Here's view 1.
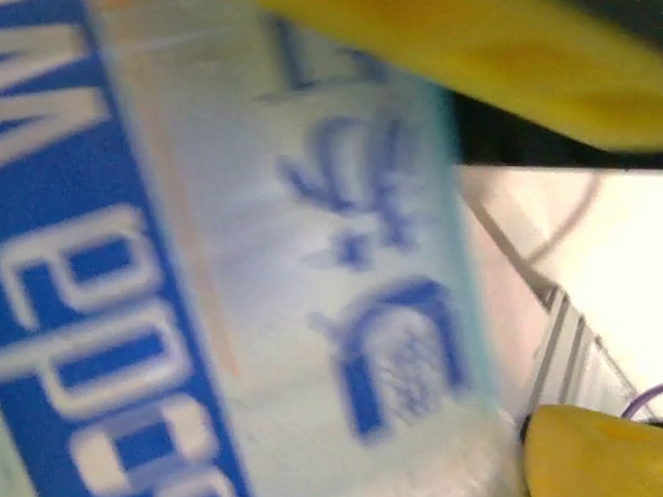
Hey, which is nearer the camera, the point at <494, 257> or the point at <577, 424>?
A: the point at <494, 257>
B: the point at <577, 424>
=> B
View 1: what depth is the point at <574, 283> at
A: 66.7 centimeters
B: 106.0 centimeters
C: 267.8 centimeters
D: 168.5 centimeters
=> A
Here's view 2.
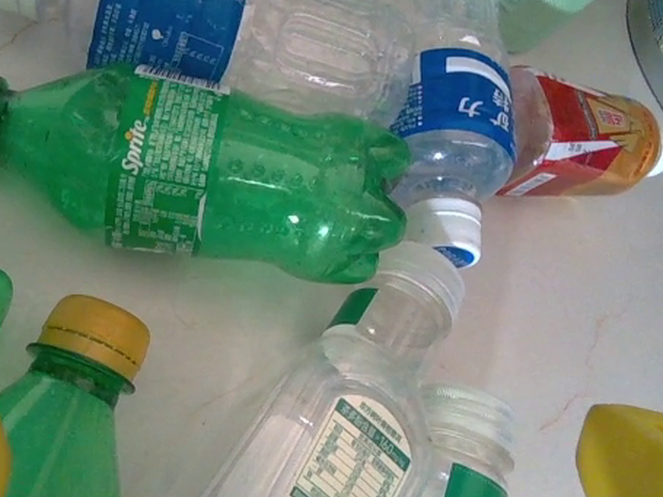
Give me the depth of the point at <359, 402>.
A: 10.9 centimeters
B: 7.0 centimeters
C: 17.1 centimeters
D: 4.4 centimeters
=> C
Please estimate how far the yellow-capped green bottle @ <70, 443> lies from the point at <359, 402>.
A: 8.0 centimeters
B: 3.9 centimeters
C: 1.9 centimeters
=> A
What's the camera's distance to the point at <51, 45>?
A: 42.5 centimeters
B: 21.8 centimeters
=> B
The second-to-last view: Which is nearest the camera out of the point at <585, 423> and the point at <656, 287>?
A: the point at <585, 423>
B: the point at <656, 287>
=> A
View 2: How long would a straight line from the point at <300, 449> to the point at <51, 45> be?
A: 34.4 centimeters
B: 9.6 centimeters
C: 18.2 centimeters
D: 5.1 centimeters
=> C
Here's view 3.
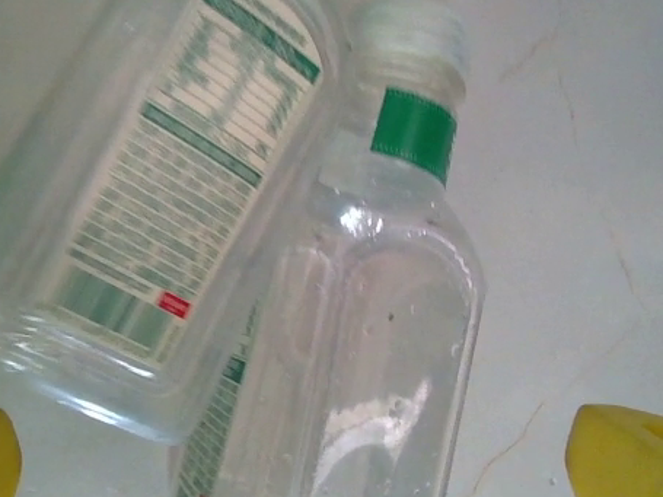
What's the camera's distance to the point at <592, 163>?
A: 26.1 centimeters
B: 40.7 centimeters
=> A
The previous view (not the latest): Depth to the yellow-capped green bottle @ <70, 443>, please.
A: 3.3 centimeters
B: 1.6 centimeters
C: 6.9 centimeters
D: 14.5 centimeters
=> D
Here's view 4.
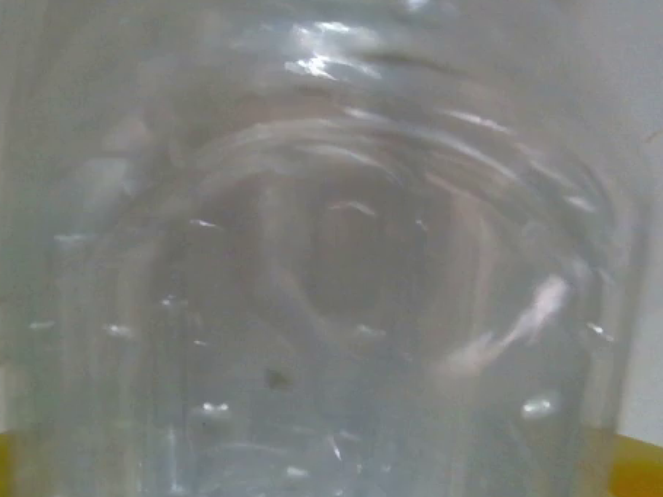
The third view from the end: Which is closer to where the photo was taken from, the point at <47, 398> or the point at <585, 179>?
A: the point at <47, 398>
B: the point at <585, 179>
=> A
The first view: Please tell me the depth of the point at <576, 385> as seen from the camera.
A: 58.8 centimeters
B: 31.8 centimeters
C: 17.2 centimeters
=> A
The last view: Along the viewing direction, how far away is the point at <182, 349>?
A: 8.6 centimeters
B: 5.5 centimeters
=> A
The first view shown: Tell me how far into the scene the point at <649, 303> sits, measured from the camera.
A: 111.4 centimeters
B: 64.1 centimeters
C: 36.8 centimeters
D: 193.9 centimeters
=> B
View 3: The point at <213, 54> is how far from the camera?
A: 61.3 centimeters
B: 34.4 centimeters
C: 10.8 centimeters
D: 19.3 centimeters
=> C
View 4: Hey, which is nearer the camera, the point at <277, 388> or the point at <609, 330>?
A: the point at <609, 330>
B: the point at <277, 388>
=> B
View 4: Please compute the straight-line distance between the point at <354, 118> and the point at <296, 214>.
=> 1.8 centimeters
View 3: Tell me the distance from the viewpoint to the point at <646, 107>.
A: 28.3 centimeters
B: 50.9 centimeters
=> A
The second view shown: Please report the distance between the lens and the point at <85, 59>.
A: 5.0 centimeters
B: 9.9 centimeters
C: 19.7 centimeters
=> C
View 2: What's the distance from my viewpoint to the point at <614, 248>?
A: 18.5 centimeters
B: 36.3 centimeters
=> B
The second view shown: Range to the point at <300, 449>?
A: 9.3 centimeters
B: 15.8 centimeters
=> B
